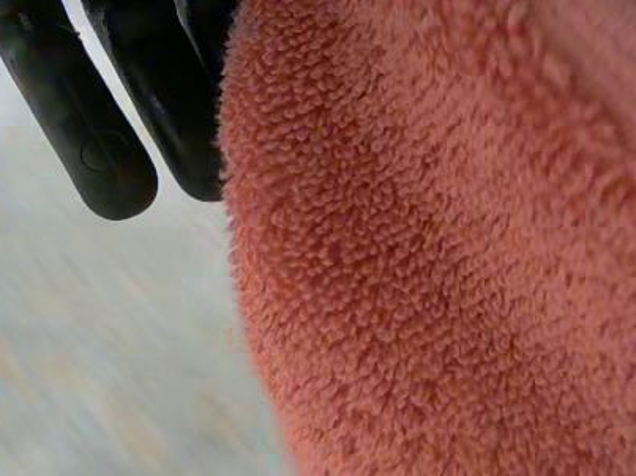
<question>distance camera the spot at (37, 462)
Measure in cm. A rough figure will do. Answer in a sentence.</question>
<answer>The spot at (37, 462) sits 50 cm from the camera.</answer>
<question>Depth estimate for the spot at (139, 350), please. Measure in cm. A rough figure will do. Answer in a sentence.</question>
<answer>The scene depth at the spot at (139, 350) is 52 cm.</answer>
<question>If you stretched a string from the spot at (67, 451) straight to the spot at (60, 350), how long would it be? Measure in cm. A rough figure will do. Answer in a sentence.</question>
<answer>The actual distance between the spot at (67, 451) and the spot at (60, 350) is close to 8 cm.</answer>
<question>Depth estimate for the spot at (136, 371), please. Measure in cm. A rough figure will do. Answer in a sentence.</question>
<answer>The spot at (136, 371) appears at a camera distance of 52 cm.</answer>
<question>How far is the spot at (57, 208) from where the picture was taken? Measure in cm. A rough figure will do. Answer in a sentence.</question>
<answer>In this image, the depth of the spot at (57, 208) is roughly 57 cm.</answer>
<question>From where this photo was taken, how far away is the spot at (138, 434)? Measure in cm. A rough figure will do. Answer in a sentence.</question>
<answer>The camera is separated from the spot at (138, 434) by 50 cm.</answer>
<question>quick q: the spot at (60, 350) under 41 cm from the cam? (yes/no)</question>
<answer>No</answer>
